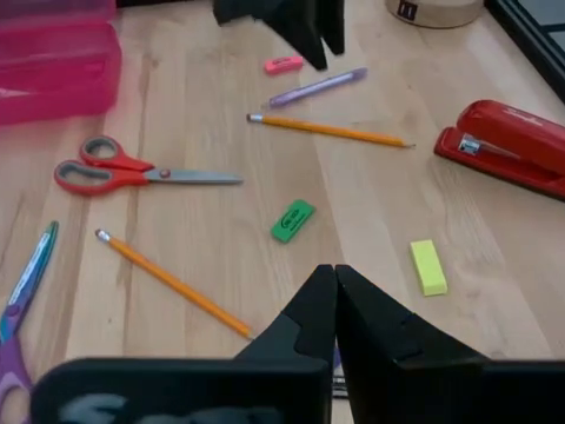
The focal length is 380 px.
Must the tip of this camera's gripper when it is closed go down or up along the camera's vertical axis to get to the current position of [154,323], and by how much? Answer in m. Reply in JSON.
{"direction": "down", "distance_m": 0.072}

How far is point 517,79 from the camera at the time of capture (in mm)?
460

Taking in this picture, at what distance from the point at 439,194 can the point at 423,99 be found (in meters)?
0.140

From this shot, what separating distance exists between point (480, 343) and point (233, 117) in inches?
13.23

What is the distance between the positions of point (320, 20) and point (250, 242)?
22.0 cm

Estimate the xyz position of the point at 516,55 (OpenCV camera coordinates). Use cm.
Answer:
(30.5, -20.4, 48.5)

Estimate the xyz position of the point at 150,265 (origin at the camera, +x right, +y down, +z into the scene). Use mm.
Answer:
(-115, 47, 335)

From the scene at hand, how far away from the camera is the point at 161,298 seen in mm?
324

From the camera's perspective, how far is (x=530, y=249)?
0.332 metres

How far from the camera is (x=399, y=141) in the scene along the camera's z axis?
0.405 meters

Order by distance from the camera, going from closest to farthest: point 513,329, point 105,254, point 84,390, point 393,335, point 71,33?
point 84,390 → point 393,335 → point 513,329 → point 105,254 → point 71,33

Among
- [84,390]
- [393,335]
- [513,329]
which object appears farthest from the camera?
[513,329]

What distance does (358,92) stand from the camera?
1.501 feet

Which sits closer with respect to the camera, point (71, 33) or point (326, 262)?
point (326, 262)

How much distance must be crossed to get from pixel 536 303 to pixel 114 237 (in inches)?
14.72

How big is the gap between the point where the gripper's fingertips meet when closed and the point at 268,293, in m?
0.220

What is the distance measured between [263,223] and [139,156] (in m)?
0.163

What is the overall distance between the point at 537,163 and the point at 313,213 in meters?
0.214

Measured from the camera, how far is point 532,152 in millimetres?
341

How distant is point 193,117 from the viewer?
44.6 cm

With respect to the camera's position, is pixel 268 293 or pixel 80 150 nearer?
pixel 268 293

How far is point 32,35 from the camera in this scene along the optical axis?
504 millimetres

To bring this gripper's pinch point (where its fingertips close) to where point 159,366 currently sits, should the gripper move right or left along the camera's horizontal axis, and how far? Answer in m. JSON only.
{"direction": "left", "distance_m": 0.025}

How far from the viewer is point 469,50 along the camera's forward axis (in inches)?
19.50

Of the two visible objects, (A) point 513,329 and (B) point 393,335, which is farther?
(A) point 513,329

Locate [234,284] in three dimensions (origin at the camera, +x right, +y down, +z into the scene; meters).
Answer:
(-0.041, 0.062, 0.328)

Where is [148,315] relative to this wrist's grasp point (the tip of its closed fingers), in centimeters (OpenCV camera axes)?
(-12.4, 6.6, 20.8)
